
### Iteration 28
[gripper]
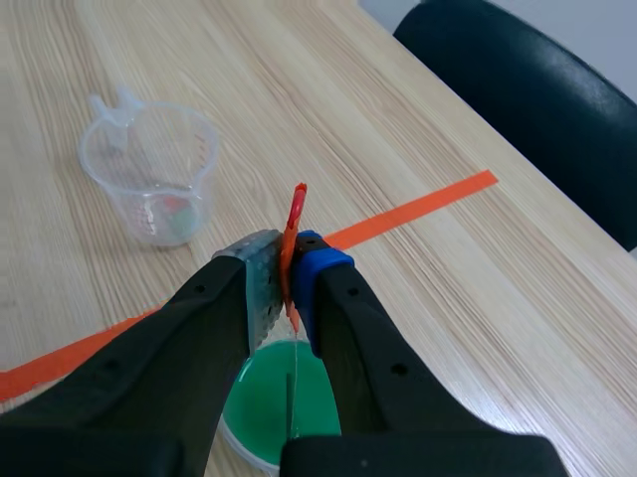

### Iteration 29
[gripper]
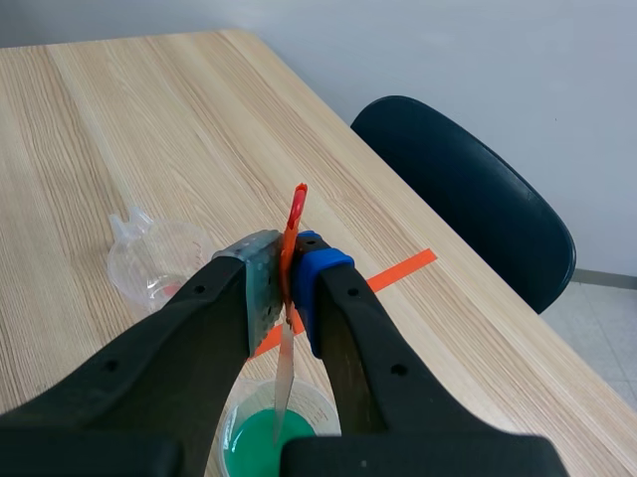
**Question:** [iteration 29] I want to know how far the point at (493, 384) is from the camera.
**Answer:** 435 millimetres

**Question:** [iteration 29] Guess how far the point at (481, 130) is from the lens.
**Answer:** 1023 millimetres

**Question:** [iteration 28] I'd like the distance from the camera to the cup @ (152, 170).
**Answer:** 363 millimetres

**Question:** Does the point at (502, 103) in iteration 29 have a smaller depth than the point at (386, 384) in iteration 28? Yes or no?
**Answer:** no

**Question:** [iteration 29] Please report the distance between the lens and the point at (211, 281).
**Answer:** 93 millimetres

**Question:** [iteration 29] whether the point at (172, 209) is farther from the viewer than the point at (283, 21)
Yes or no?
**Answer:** no

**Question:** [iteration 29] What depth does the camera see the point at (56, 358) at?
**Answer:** 367 millimetres

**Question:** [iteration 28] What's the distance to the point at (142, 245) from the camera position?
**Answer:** 327 millimetres

